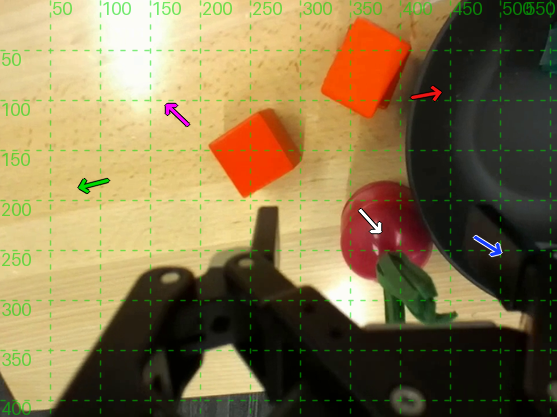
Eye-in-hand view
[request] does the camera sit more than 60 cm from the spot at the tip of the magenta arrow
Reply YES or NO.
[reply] NO
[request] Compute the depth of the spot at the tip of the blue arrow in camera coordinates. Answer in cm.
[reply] 13.9
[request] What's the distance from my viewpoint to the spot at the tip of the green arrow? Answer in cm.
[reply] 30.6
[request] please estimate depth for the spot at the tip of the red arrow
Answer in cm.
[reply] 20.5
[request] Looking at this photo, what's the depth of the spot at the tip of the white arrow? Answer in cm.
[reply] 21.6
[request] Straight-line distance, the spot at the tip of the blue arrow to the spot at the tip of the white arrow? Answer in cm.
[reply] 8.0
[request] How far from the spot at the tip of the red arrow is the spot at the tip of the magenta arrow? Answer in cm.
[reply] 16.3
